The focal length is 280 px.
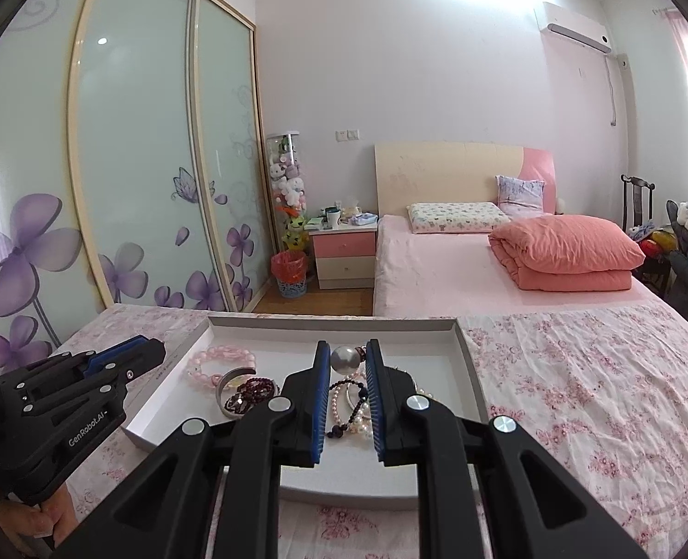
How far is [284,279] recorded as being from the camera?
6.436 ft

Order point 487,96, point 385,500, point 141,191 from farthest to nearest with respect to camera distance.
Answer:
1. point 487,96
2. point 141,191
3. point 385,500

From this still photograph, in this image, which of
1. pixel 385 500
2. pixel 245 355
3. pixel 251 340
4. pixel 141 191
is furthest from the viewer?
pixel 141 191

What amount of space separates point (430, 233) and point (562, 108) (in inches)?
68.86

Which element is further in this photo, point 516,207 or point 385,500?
point 516,207

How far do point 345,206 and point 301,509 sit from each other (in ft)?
6.928

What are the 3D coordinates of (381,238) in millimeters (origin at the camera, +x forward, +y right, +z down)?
(1709, 226, -249)

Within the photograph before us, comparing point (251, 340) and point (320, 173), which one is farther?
point (320, 173)

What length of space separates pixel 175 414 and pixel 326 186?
6.803 feet

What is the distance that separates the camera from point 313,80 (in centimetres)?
178.5

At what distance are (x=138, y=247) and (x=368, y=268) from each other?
1448 mm

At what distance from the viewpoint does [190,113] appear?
3.812ft

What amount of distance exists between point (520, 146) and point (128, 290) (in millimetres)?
2616

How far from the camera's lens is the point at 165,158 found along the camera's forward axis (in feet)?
3.479

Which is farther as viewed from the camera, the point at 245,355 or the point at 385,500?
the point at 245,355

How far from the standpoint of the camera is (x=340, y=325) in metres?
0.331

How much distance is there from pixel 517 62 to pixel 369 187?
1.702 metres

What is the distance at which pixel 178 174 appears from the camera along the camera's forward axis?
1168 millimetres

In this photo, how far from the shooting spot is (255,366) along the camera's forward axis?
30.9 cm

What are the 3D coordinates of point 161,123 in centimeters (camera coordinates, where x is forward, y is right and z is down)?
(98.3, -86.5, -72.9)

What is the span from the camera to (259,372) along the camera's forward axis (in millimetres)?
299

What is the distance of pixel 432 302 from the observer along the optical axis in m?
0.990

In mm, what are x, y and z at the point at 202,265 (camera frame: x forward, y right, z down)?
(1409, -771, -76)
